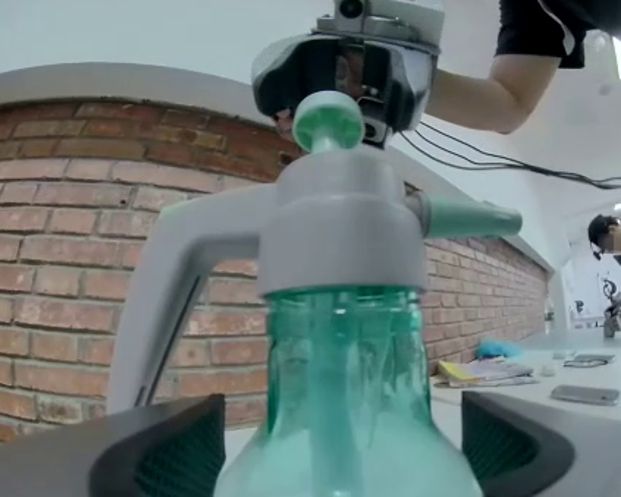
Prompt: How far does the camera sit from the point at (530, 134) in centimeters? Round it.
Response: Its depth is about 152 cm.

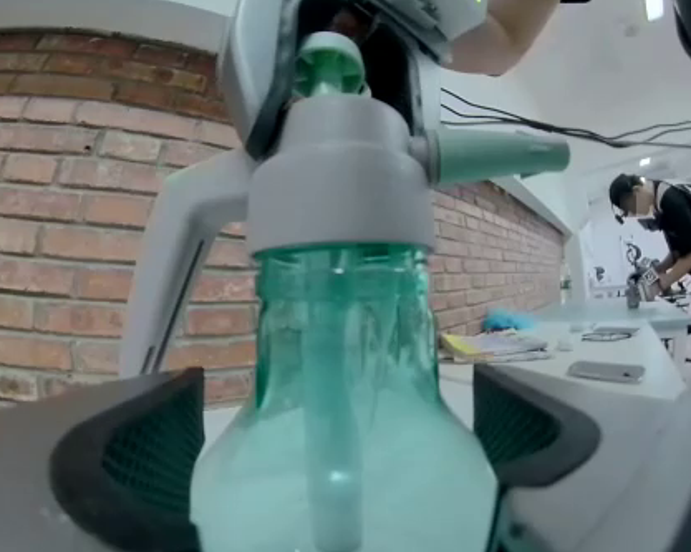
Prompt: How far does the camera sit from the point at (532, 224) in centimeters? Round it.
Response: Its depth is about 153 cm.

